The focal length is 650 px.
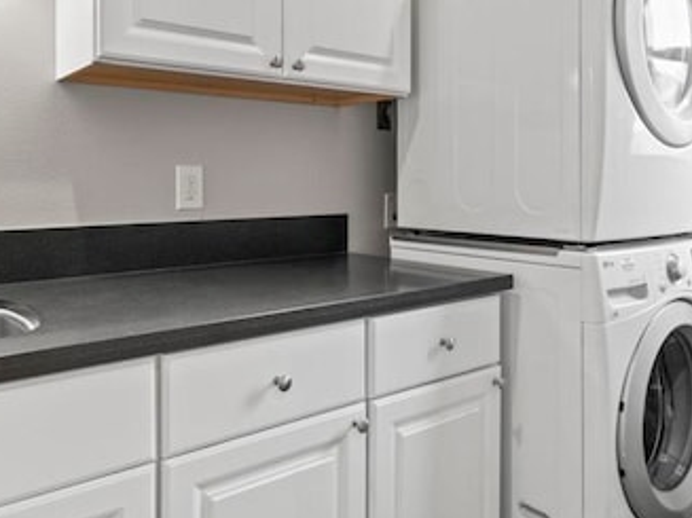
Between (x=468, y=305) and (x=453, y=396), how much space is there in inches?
9.0

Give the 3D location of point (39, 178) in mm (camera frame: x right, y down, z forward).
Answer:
(-779, -205, 1586)

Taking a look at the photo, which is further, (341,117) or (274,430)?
(341,117)

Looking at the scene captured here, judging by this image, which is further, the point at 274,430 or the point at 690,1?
the point at 690,1

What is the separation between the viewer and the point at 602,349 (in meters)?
1.62

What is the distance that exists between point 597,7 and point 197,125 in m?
1.11

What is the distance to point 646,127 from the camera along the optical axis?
1679mm

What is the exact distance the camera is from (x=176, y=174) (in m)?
1.83

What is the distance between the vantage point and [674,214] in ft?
5.99

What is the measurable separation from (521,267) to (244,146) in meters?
0.89

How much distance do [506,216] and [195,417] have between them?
1.01 meters

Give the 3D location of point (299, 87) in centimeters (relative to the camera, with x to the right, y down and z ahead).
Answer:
(-14, -50, 182)

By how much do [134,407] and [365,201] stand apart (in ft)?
4.44

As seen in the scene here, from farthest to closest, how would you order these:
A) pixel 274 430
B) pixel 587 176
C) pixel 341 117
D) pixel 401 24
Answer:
pixel 341 117
pixel 401 24
pixel 587 176
pixel 274 430

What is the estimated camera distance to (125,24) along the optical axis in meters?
1.36

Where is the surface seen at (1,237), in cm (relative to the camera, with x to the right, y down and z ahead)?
(-84, -5, 153)

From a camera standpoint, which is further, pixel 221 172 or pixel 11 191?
pixel 221 172

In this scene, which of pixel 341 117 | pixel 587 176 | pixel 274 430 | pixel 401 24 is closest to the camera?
pixel 274 430

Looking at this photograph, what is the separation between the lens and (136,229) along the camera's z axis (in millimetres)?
1759

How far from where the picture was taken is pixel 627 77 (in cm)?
160

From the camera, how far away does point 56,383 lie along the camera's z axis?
1.02 m

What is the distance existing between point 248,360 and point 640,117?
1.15 m

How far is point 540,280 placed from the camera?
5.63 feet
